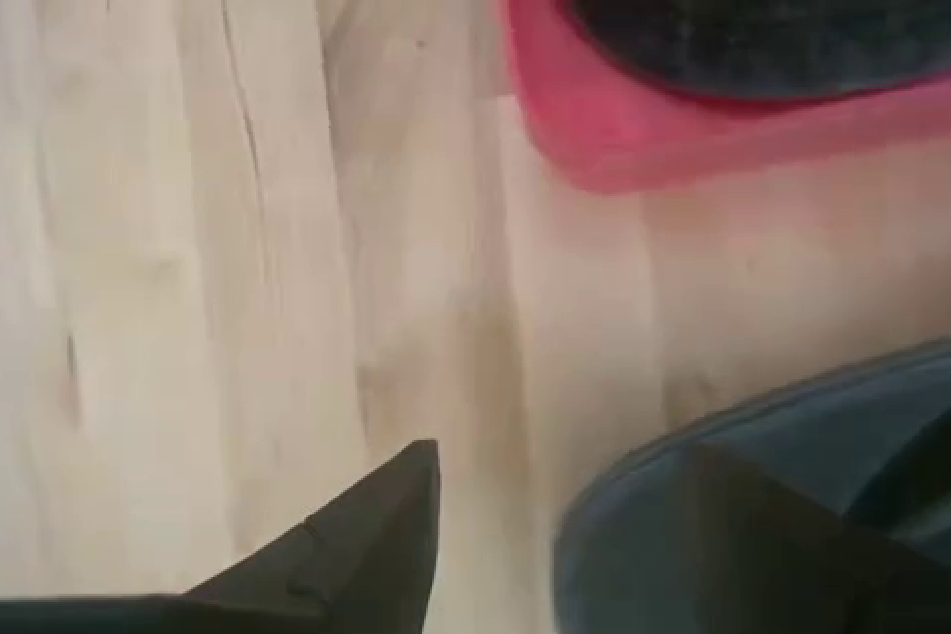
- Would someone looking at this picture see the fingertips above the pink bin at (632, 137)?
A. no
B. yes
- A
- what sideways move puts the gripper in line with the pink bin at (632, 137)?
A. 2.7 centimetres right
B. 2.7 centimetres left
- A
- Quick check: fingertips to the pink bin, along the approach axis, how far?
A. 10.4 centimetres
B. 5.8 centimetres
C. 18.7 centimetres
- A
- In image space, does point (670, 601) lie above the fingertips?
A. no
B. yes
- A
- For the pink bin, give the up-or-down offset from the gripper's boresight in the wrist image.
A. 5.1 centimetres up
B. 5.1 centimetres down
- A
